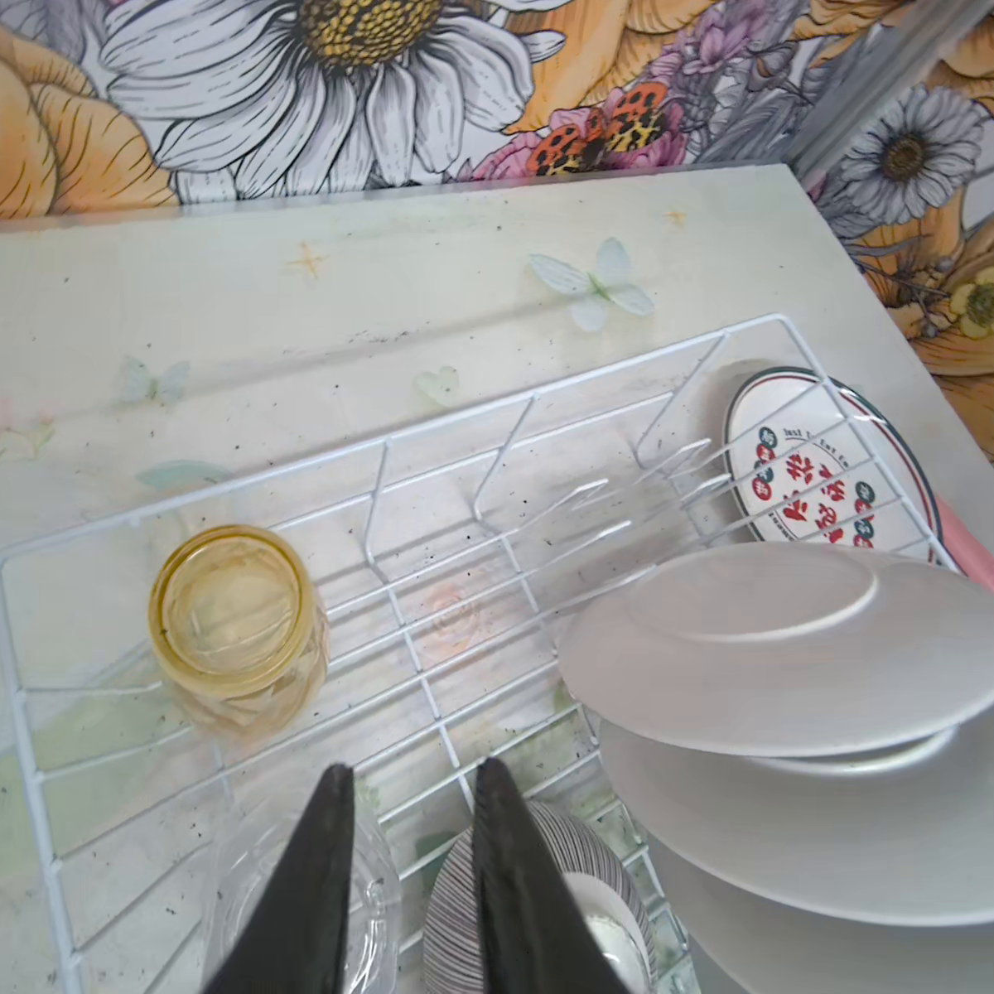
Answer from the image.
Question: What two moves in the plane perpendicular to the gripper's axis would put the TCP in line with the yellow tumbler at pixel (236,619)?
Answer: Left 68 mm, down 55 mm

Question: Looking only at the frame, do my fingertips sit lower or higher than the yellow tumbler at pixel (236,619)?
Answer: Lower

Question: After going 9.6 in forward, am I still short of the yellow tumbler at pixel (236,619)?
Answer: No

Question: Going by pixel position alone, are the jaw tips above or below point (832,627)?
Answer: Below

